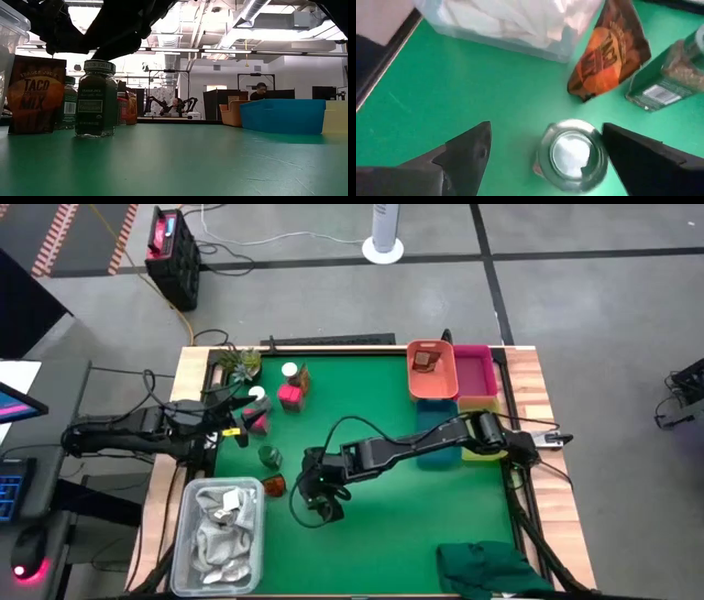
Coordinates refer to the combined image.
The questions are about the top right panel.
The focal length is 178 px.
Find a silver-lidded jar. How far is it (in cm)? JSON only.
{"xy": [573, 155], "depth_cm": 10.2}
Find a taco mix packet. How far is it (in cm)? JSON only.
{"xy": [607, 51], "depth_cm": 16.4}
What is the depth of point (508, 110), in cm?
22.9
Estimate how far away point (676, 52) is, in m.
0.16
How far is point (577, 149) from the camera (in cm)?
10.4
